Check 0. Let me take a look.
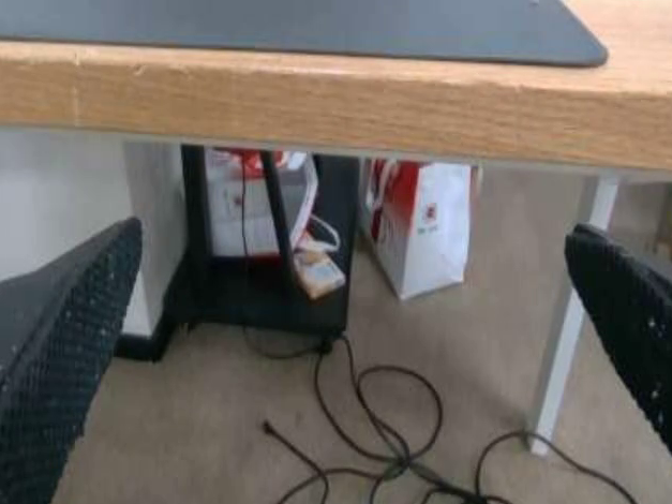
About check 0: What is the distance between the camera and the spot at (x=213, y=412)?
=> ~109.6cm.
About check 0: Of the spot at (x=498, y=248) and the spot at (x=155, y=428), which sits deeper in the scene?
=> The spot at (x=498, y=248).
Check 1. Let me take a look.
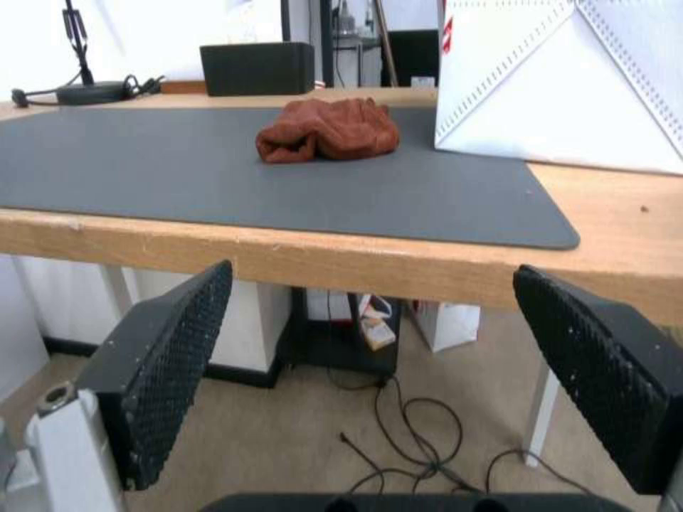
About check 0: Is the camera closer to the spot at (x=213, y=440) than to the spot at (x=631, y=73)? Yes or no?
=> No.
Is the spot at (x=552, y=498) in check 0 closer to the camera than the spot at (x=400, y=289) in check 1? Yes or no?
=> No.
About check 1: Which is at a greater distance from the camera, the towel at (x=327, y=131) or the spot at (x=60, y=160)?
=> The spot at (x=60, y=160).
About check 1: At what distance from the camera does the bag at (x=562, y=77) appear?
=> ~28.2cm.
